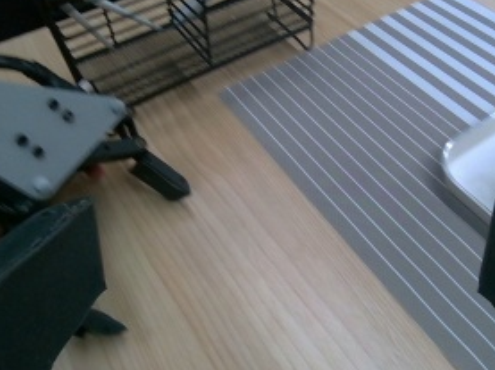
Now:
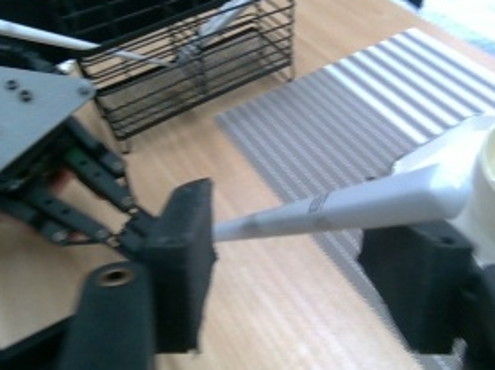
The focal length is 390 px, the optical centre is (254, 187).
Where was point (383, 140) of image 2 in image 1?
[424, 119]
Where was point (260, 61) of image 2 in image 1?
[272, 24]
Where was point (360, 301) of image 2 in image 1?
[410, 324]
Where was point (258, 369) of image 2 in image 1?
out of view
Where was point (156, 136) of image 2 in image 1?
[148, 114]
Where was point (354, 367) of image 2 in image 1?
out of view
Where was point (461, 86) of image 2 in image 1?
out of view
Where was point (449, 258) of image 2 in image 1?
on the gripper
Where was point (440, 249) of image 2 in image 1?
on the gripper
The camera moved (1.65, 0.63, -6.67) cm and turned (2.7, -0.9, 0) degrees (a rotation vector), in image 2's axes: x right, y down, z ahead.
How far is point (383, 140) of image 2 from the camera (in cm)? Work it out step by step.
Same point in image 1: (424, 119)
Lens distortion: small
With the camera's turn undone = (424, 119) rotated by (-2.7, 0.9, 0) degrees = (430, 137)
Disparity in x = 430 - 383 = 47 px
Pixels from centre = 430 - 254 = 176 px
Depth = (focal length * move right - pixels from centre * move ahead) / disparity = (390 * 1.65 - 176 * (-6.67)) / 47 = (643.5 - (-1173.92)) / 47 = 1817.42 / 47 = 38.7 cm
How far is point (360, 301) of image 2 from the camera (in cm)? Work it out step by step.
Same point in image 1: (410, 324)
Lens distortion: small
With the camera's turn undone = (410, 324) rotated by (-2.7, 0.9, 0) degrees = (420, 346)
Disparity in x = 420 - 360 = 60 px
Pixels from centre = 420 - 254 = 166 px
Depth = (focal length * move right - pixels from centre * move ahead) / disparity = (390 * 1.65 - 166 * (-6.67)) / 60 = (643.5 - (-1107.22)) / 60 = 1750.72 / 60 = 29.2 cm
